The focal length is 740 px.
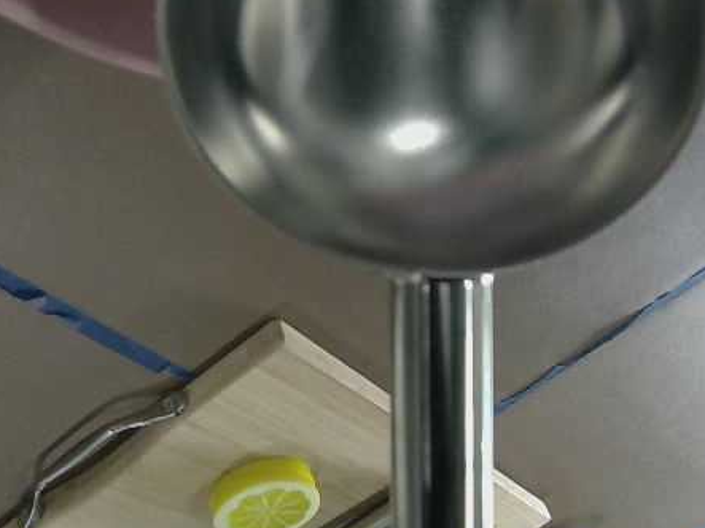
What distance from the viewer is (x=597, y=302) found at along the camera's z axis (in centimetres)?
42.5

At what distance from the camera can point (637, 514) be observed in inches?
25.48

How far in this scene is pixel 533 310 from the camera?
413 millimetres

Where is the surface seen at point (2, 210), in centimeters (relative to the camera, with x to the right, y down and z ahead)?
(-13.1, -2.0, 28.1)

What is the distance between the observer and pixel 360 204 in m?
0.105

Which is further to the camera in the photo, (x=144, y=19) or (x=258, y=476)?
(x=258, y=476)

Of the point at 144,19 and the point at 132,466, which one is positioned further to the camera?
the point at 132,466

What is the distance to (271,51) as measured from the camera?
0.339 feet

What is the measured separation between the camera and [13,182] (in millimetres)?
274

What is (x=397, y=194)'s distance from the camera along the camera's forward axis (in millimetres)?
103

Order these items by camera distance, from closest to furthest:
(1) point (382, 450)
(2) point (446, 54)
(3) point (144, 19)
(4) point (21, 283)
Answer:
(2) point (446, 54)
(3) point (144, 19)
(4) point (21, 283)
(1) point (382, 450)

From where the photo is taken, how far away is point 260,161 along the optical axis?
11.1 cm

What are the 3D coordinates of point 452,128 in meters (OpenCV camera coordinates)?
(0.013, -0.018, 0.098)

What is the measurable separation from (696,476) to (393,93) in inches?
25.26

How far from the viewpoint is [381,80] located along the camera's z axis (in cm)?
9.8

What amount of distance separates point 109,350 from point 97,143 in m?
0.110

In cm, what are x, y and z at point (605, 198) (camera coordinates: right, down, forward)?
(3.8, -1.0, 11.1)

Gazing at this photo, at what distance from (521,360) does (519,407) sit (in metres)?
0.050

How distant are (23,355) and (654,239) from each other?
0.324 m

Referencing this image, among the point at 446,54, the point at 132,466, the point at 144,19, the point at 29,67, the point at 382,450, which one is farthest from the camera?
the point at 382,450

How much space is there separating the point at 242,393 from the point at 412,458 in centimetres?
26.1

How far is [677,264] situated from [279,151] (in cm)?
37.2
